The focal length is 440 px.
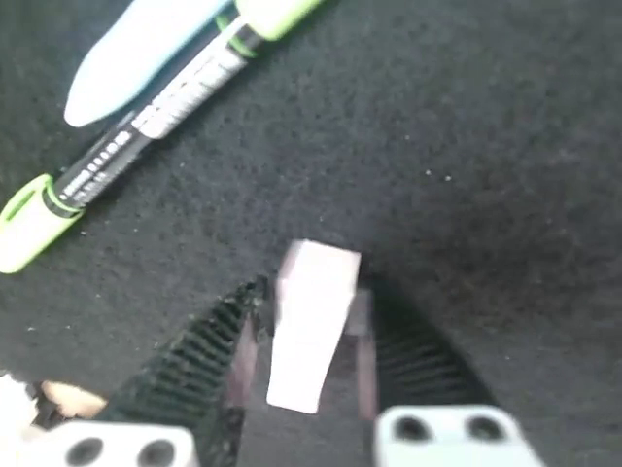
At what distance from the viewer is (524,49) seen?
81 millimetres

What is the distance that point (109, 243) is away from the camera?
5.40 inches

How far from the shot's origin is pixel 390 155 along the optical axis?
99 millimetres

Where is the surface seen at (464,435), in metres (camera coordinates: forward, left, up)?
(0.076, -0.027, -0.035)

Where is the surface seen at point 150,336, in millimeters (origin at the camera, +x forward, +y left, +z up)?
(163, 58, -39)

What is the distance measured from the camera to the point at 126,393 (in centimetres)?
8.8

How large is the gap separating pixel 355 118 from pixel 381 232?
3.1cm

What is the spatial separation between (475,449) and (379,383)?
0.85 inches

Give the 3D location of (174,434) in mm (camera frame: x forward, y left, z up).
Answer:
(76, 23, -35)

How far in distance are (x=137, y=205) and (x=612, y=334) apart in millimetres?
133

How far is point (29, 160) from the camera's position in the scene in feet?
0.41

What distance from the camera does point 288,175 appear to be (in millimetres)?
108

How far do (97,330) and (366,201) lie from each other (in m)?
0.12

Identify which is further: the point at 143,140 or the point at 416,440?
the point at 143,140

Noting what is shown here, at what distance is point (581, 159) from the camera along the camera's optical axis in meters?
0.09

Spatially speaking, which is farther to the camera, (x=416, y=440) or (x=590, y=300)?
(x=590, y=300)

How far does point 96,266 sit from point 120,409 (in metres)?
0.07

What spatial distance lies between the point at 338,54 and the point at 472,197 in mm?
44

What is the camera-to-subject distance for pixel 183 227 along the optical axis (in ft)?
0.41

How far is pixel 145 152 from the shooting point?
0.11 meters
